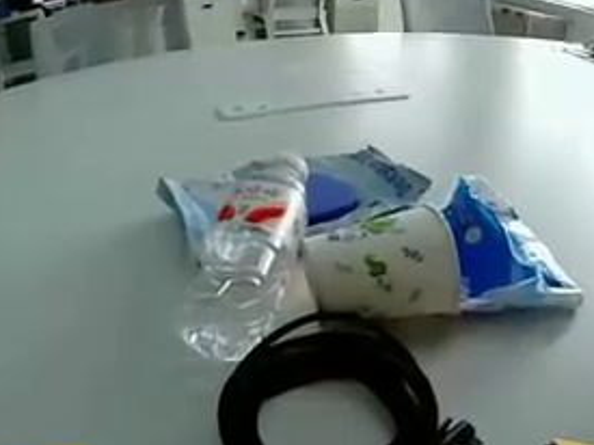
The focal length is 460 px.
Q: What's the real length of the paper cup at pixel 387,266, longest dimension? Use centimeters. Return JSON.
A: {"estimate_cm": 8.4}
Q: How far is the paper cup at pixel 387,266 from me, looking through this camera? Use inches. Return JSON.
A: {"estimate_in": 9.7}
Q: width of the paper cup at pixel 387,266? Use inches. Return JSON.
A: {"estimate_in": 2.2}
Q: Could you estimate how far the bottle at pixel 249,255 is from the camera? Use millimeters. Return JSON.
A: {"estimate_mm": 258}
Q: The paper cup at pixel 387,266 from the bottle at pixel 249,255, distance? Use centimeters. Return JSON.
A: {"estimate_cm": 7.8}
